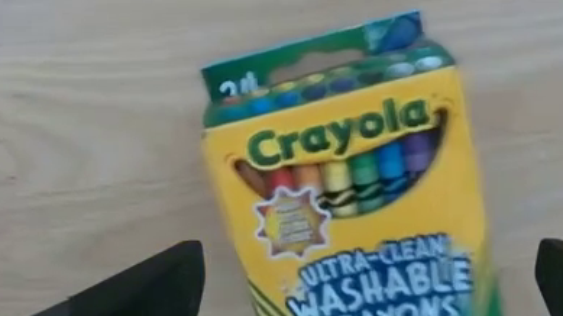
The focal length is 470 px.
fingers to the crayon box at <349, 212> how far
Roughly 0.028 m.

